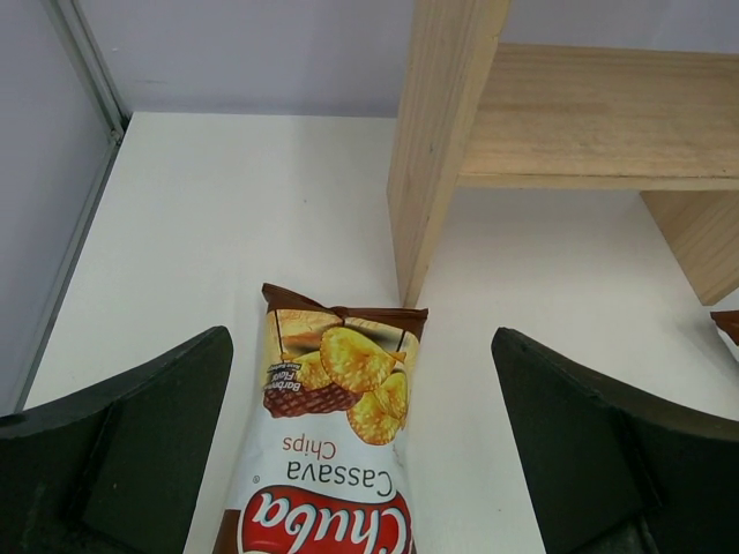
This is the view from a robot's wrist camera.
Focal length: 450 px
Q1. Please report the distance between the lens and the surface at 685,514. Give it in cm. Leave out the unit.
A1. 6.3

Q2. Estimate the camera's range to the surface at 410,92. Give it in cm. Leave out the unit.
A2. 44.6

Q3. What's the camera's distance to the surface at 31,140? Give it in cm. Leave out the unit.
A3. 51.5

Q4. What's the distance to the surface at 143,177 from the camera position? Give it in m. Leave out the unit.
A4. 0.611

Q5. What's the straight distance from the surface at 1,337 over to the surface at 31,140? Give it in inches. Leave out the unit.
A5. 9.0

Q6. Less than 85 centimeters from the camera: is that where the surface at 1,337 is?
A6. Yes.

